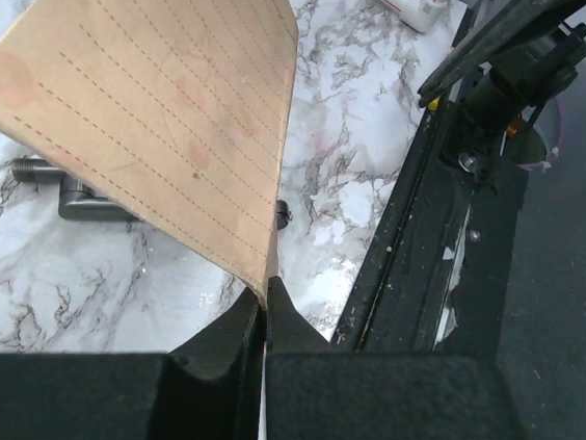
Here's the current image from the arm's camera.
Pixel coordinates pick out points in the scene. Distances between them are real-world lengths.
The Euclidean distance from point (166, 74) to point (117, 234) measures 0.295 m.
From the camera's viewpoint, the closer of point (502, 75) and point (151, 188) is point (151, 188).
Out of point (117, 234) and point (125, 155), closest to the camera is point (125, 155).
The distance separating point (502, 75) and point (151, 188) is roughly 0.490 m.
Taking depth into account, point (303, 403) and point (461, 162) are 0.505 m apart.
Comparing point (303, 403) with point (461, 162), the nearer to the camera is point (303, 403).
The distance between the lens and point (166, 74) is 0.084 m.
